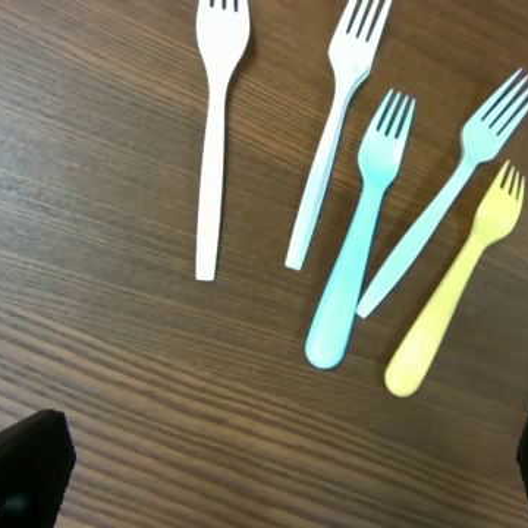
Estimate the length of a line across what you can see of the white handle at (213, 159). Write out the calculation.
True size ≈ 10.1 cm
Edge pixels: (205, 279), (218, 86)
Apparent size = √((218 − 205)² + (279 − 86)²) = 193 px
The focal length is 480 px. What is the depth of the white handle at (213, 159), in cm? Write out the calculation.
Distance from the camera = focal length × true size ÷ apparent size = 480 × 10.1 ÷ 193 = 25.1 cm
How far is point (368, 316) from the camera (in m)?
0.270
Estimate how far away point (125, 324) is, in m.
0.237
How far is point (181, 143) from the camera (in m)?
0.250
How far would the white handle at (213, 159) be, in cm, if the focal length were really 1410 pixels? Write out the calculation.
Distance from the camera = focal length × true size ÷ apparent size = 1410 × 10.1 ÷ 193 = 73.8 cm
